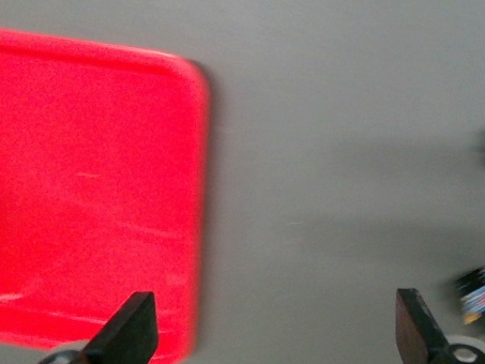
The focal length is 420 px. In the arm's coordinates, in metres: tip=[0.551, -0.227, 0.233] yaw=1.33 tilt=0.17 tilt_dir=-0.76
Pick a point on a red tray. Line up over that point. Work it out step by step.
Red tray: at (82, 134)
Where the gripper would land: (314, 167)
Offset right in the image ≈ -0.230 m
Offset up in the image ≈ 0.033 m
Image right, in the arm's axes = (cos(yaw), sin(yaw)) = (cos(1.33), sin(1.33)) = (0.238, 0.971)
Image up, in the arm's axes = (-sin(yaw), cos(yaw)) = (-0.971, 0.238)
Move = offset right × image right + offset up × image up = -0.230 × (0.238, 0.971) + 0.033 × (-0.971, 0.238) = (-0.087, -0.215) m
New position = tip + move = (0.551, -0.227) + (-0.087, -0.215) = (0.464, -0.442) m
Distance to move = √((-0.087)² + (-0.215)²) = 0.232 m
Lined up to begin with (within 0.02 m)? 0.232 ≥ 0.02, so no
